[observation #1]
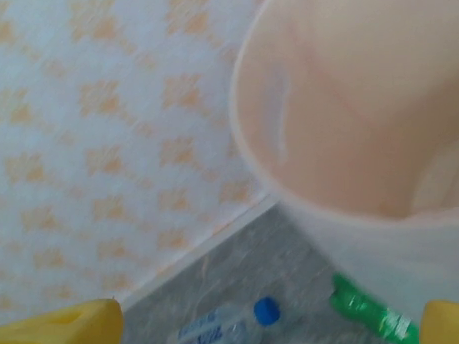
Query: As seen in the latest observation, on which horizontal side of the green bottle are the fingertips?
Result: Left.
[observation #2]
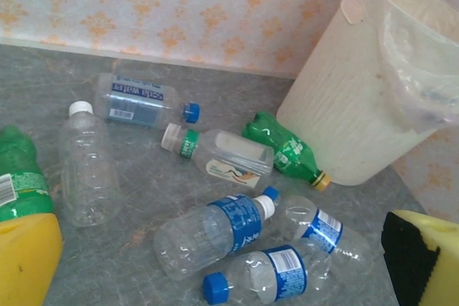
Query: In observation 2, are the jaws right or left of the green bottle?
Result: Right.
